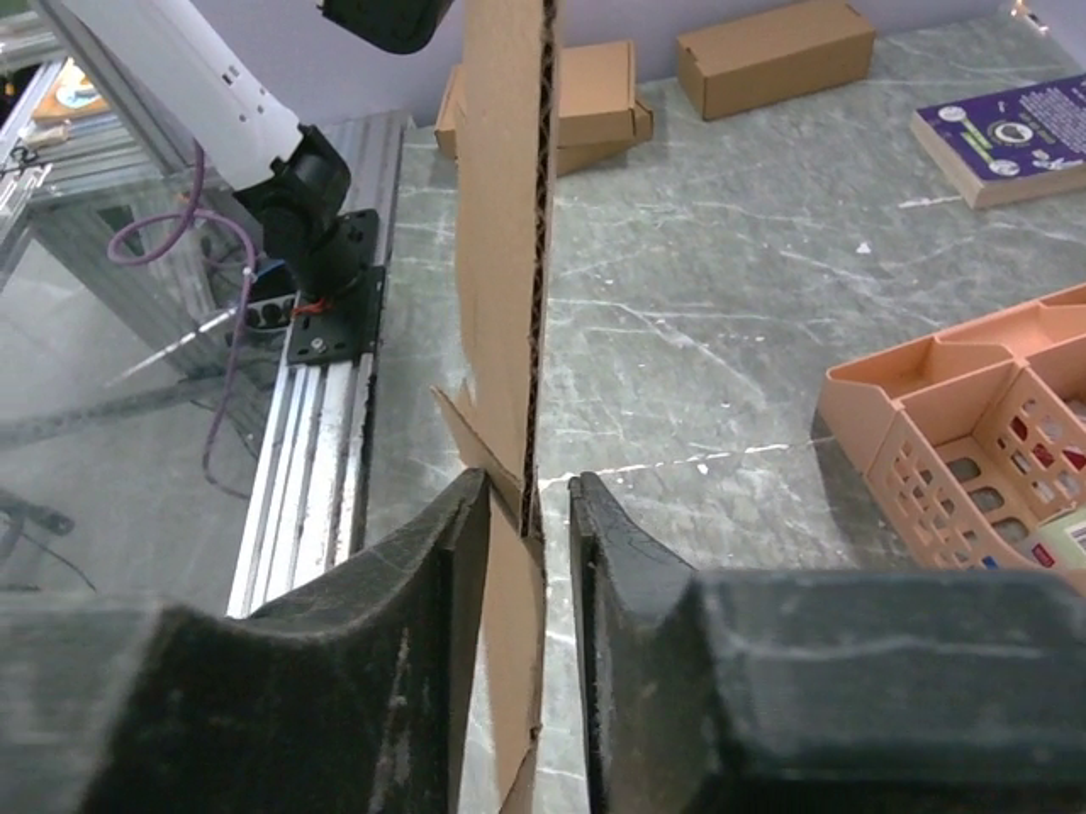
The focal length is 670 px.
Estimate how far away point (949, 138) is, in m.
0.607
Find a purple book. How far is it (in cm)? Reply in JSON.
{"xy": [1024, 131], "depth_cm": 59.5}
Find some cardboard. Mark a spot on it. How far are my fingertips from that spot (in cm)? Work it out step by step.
Where the fingertips would meet: at (541, 477), depth ≈ 14.9 cm
Cardboard: at (759, 60), depth ≈ 67.2 cm
Ahead = object depth − fingertip depth = 67.2 − 14.9 = 52.3 cm
Right of the fingertips ≈ 21.0 cm
Down from the fingertips ≈ -36.4 cm
Straight-line distance = √(ahead² + right² + down²) = √(52.3² + 21.0² + (-36.4)²) = 67.1 cm
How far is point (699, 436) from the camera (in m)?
0.498
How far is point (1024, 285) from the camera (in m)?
0.527
